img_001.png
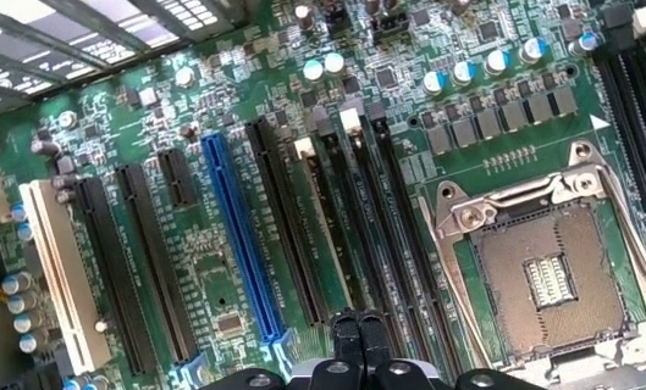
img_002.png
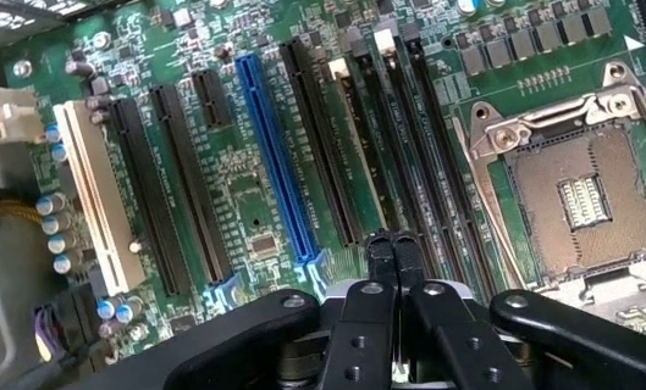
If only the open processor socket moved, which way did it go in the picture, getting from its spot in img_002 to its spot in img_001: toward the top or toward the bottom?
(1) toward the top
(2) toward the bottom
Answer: 2
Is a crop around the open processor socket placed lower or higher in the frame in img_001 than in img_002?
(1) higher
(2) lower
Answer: 2
